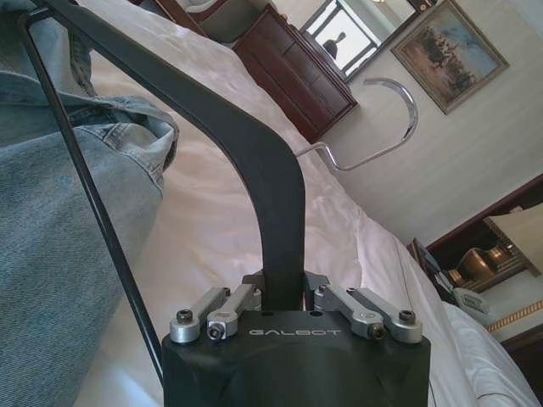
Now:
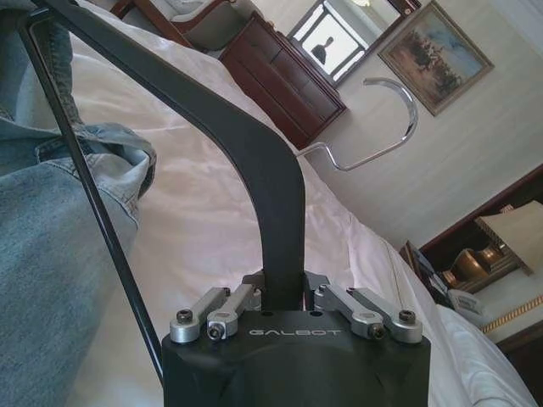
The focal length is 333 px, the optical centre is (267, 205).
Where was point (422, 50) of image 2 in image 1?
[436, 47]
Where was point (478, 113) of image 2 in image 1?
[490, 112]
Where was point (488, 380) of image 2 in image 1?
[491, 376]
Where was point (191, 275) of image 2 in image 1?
[206, 252]
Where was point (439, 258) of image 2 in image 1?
[445, 256]
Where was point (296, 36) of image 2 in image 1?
[309, 30]
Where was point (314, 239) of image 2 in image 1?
[324, 228]
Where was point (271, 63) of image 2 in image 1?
[284, 56]
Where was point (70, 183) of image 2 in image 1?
[101, 149]
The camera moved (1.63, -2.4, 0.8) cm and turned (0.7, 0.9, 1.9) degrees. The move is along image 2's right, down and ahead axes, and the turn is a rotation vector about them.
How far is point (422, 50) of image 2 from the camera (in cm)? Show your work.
In image 1: (436, 47)
Lens distortion: small
Corrected for the turn = (436, 47) rotated by (-0.7, -0.9, -1.9) degrees = (423, 48)
Parallax in y = 48 - 50 = -2 px, too small to triangulate
Estimated depth ≈ 307.2 cm
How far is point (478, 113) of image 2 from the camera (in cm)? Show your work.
In image 1: (490, 112)
Lens distortion: small
Corrected for the turn = (490, 112) rotated by (-0.7, -0.9, -1.9) degrees = (479, 110)
Parallax in y = 110 - 113 = -3 px, too small to triangulate
Estimated depth ≈ 310.3 cm
